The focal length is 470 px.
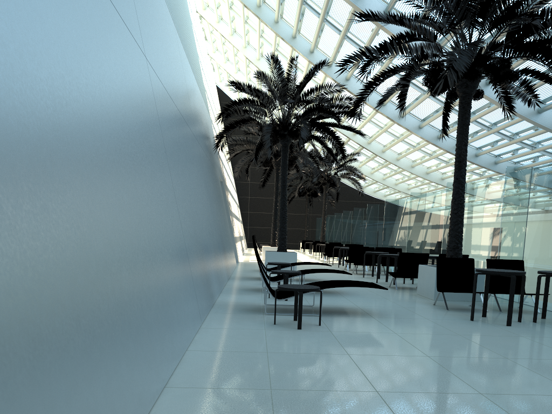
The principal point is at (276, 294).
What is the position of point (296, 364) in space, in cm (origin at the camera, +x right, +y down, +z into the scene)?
(19, 64, 431)

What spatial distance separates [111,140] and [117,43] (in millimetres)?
1428

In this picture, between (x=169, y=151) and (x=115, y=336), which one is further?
(x=169, y=151)

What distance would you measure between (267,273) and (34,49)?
1227cm

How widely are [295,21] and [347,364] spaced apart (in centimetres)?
1834

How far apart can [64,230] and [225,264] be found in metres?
9.68

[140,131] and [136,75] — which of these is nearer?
[140,131]

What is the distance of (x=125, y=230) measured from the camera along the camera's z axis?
3293 mm

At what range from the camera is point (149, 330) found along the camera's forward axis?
3.42 meters

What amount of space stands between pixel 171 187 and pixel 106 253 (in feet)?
9.97

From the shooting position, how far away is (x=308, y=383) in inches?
148

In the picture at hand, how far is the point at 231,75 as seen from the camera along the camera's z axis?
1246 inches

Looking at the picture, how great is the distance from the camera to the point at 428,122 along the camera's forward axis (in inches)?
776

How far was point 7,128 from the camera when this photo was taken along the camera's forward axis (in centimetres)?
187

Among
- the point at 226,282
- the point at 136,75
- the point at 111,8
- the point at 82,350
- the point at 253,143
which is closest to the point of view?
the point at 82,350

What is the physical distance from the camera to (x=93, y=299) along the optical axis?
95.7 inches

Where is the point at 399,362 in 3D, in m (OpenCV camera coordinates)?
(1.19, 0.65, 4.51)

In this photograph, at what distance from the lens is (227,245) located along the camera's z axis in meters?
13.9

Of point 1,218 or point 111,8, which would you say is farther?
point 111,8

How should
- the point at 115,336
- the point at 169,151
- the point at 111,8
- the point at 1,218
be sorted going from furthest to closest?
the point at 169,151 → the point at 111,8 → the point at 115,336 → the point at 1,218

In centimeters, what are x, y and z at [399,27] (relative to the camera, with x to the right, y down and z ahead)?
(379, -817, 1440)

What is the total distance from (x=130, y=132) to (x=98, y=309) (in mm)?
2145

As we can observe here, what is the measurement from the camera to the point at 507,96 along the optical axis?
10769 millimetres
